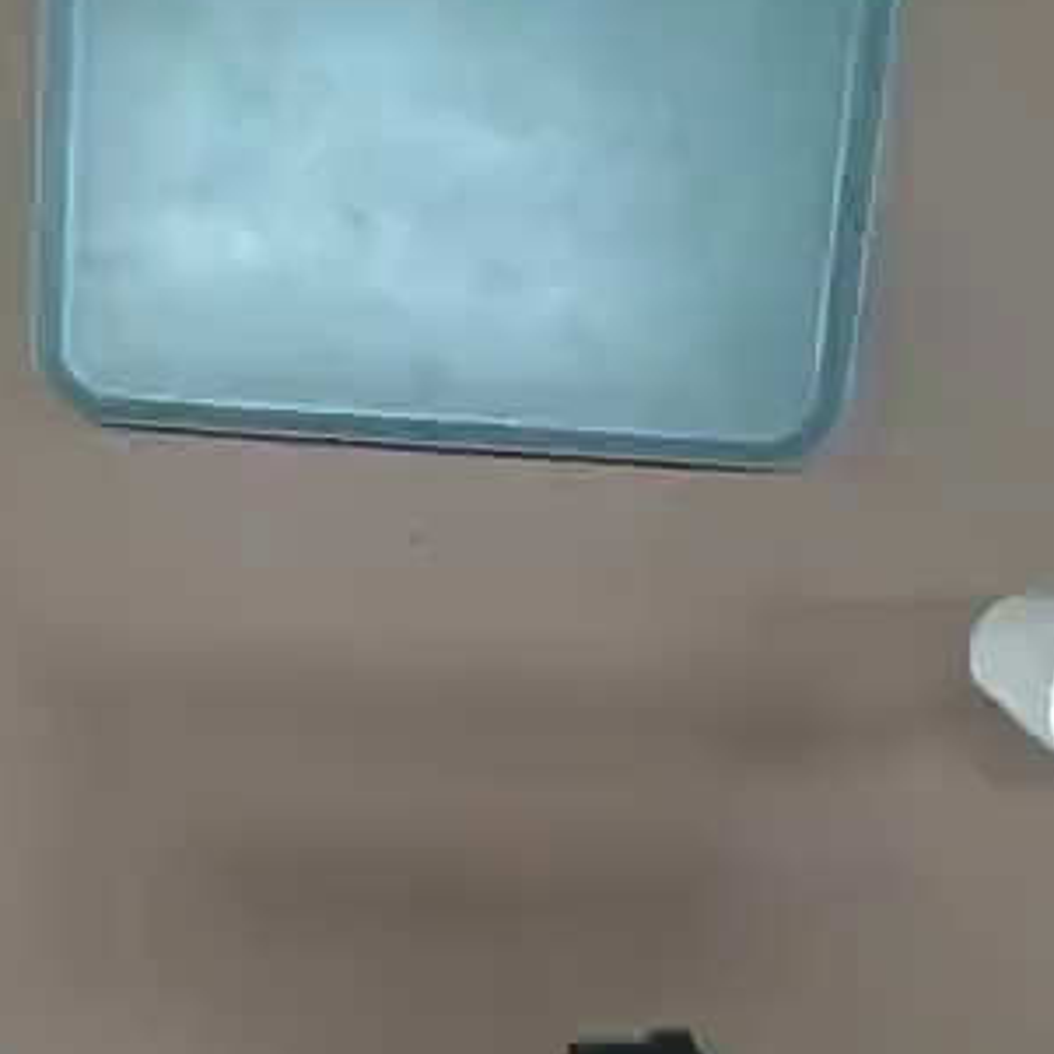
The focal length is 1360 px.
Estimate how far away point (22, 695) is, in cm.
61.7
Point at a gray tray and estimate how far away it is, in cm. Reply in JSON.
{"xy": [467, 131], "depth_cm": 56.8}
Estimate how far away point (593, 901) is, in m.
0.62
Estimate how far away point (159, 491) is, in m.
0.60
